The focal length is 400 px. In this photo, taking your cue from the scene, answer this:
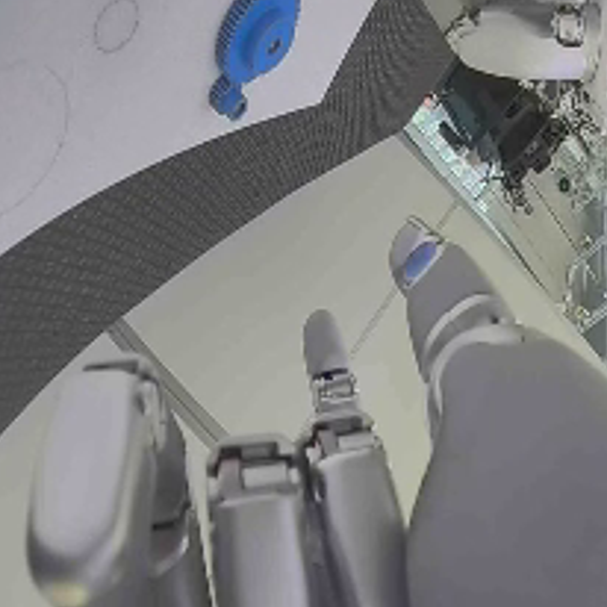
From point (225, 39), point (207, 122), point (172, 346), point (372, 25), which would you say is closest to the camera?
point (225, 39)

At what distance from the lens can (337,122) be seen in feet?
1.65

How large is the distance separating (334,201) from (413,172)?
346 millimetres

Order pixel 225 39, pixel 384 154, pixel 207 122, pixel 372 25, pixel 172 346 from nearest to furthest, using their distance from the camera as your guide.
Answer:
pixel 225 39, pixel 207 122, pixel 372 25, pixel 172 346, pixel 384 154

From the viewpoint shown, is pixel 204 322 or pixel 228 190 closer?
pixel 228 190

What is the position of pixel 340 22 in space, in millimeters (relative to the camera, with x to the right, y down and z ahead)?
(19, -196, 326)

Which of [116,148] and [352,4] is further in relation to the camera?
[352,4]

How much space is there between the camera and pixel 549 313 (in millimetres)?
1209

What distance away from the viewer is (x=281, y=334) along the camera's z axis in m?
1.20

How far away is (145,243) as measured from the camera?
336mm

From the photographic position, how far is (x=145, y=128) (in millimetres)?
243

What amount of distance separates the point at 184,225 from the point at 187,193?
0.04 m

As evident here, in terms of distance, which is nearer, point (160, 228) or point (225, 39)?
point (225, 39)

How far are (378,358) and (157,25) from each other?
1.24 m

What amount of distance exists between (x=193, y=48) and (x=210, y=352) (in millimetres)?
894

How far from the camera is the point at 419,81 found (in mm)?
640

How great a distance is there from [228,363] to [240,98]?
2.875 feet

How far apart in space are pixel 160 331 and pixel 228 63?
0.85m

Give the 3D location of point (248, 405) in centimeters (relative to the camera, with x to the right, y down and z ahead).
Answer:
(-15.6, 22.0, 111.4)

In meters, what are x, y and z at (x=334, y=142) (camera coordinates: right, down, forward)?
(0.036, -0.178, 0.549)

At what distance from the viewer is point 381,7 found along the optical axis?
358 millimetres

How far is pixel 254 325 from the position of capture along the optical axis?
1157 mm

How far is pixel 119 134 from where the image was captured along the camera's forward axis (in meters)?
0.23
